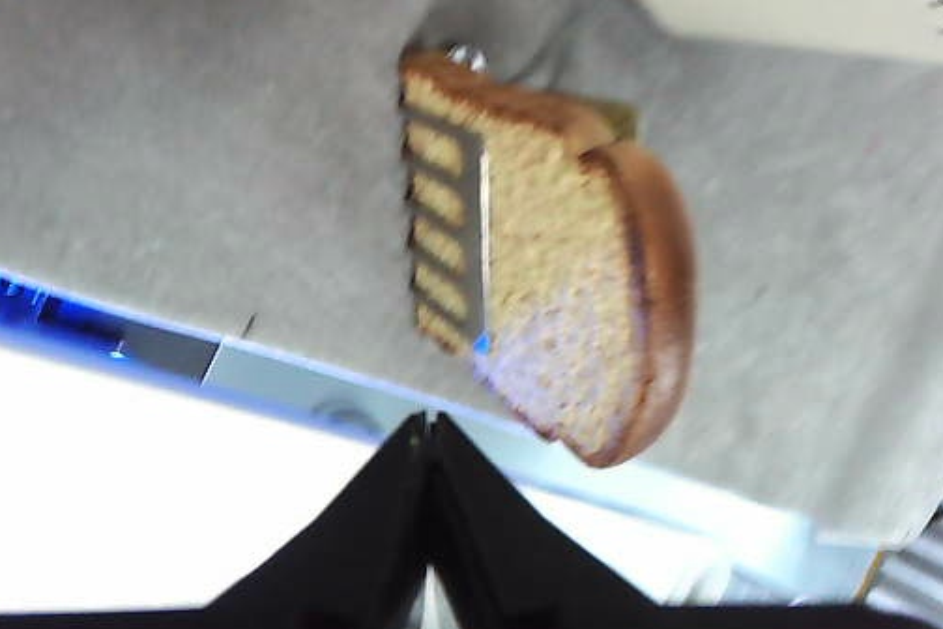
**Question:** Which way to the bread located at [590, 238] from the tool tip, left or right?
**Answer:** right

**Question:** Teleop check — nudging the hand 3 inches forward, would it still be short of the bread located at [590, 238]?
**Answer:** yes

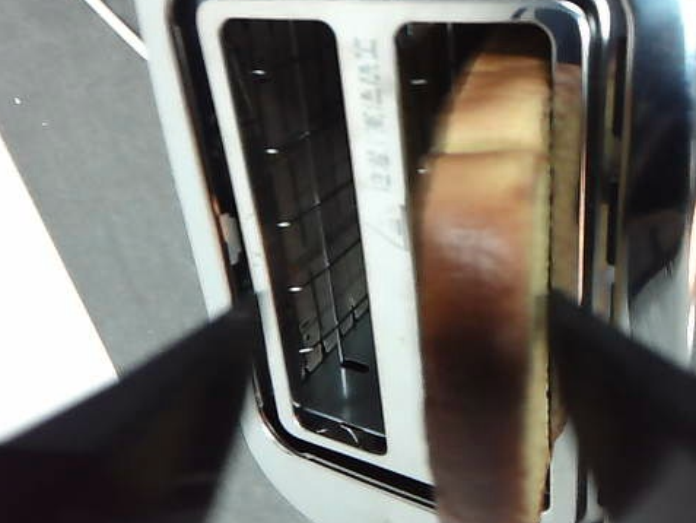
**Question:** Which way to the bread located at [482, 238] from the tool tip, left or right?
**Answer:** right

